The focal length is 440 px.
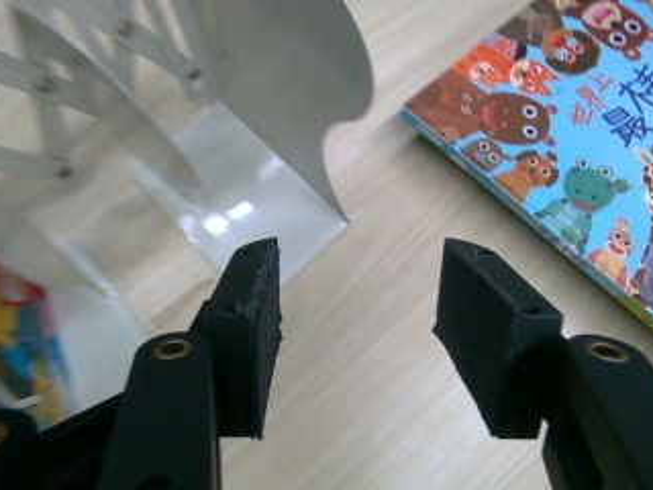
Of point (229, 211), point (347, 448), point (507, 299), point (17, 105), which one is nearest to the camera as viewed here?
point (507, 299)

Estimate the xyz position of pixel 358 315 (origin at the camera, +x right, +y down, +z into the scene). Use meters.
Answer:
(0.020, 0.044, 0.280)

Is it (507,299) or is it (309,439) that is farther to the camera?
(309,439)

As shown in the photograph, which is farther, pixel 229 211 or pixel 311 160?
pixel 229 211

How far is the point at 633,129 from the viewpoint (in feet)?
0.95

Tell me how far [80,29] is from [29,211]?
0.14 meters

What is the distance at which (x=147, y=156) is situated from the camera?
297 millimetres

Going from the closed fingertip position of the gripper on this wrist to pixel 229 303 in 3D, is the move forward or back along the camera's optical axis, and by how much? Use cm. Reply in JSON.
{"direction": "back", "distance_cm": 3.8}

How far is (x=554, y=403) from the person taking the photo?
0.07 m

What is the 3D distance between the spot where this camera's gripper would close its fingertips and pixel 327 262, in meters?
0.18

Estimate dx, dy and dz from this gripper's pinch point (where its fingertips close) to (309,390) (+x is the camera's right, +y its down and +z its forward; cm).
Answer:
(-1.9, 8.0, 15.1)

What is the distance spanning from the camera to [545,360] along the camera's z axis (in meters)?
0.07

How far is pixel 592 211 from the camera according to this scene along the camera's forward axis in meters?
0.27

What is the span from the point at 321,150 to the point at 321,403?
0.15 metres

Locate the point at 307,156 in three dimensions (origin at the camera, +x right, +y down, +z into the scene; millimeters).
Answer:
(-12, -55, 273)

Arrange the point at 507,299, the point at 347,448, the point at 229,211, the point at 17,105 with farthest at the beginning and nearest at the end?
1. the point at 17,105
2. the point at 229,211
3. the point at 347,448
4. the point at 507,299

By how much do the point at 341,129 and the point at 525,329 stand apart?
0.27m

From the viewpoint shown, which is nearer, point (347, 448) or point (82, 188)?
point (347, 448)

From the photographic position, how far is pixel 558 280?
0.953ft

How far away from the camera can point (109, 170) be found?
0.31m

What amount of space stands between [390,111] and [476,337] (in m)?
0.27

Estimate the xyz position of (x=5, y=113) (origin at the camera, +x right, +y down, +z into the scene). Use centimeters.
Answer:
(-23.9, -9.8, 32.4)

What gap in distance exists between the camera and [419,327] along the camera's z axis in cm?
27.8

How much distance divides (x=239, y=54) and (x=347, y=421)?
0.717 feet

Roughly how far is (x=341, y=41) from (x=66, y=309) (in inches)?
9.17

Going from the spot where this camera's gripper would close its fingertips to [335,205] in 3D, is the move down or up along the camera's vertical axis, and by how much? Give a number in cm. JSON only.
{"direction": "up", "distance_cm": 3.4}

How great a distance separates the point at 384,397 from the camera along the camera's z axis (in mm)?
265
